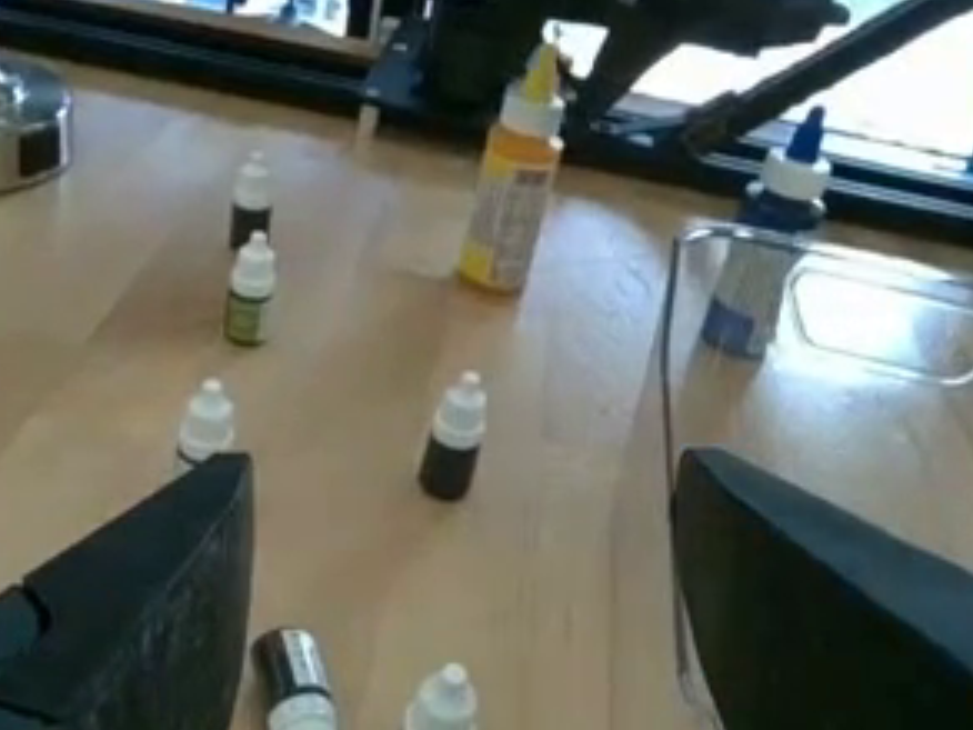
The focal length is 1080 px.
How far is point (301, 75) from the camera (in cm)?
73.1
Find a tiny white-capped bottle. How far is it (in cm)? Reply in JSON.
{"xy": [248, 298], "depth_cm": 44.6}
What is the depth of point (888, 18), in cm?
63.5
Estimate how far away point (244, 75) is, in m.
0.720
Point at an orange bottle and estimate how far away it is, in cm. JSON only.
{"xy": [521, 151], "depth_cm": 49.9}
